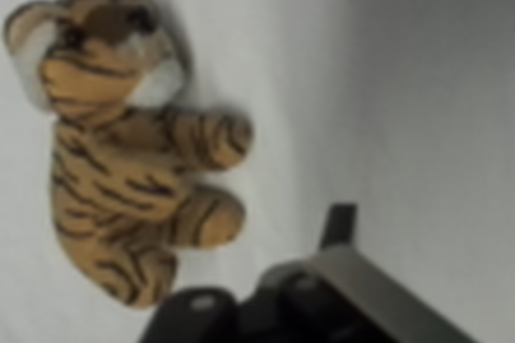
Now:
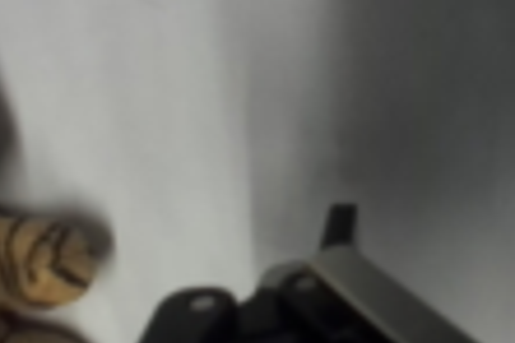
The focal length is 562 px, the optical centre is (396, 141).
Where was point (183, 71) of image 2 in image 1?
[298, 18]
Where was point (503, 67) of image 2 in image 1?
[499, 7]
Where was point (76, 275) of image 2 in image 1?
[241, 147]
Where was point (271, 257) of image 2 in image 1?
[353, 137]
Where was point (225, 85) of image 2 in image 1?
[324, 26]
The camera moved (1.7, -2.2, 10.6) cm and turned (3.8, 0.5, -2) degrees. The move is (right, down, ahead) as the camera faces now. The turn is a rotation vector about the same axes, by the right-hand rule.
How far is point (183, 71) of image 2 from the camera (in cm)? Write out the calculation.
In image 1: (298, 18)
Lens distortion: small
Without the rotation = (298, 18) rotated by (-3.8, -0.5, 2) degrees = (298, 53)
Shift in x = 298 − 183 = 115 px
Pixels from centre = 298 − 396 = -98 px
Depth = (focal length × move right − pixels from centre × move ahead) / shift = (562 × 1.7 − (-98) × 10.6) / 115 = (955.4 − (-1038.8)) / 115 = 1994.2 / 115 = 17.3 cm
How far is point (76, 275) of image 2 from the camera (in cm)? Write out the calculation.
In image 1: (241, 147)
Lens distortion: small
Without the rotation = (241, 147) rotated by (-3.8, -0.5, 2) degrees = (235, 179)
Shift in x = 235 − 76 = 159 px
Pixels from centre = 235 − 396 = -161 px
Depth = (focal length × move right − pixels from centre × move ahead) / shift = (562 × 1.7 − (-161) × 10.6) / 159 = (955.4 − (-1706.6)) / 159 = 2662 / 159 = 16.7 cm
